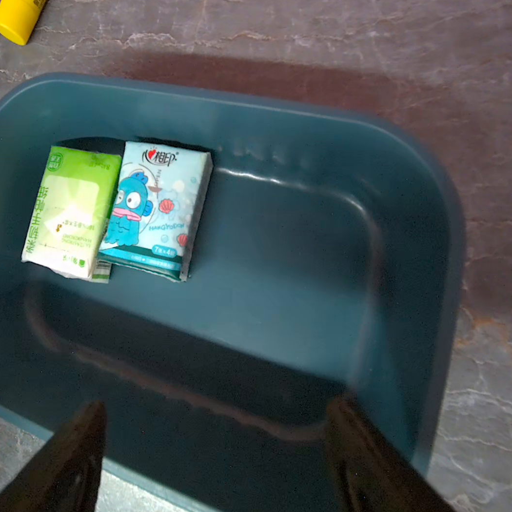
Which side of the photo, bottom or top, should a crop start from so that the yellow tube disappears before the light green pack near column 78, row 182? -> Top
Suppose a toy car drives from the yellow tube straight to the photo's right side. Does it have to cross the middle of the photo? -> Yes
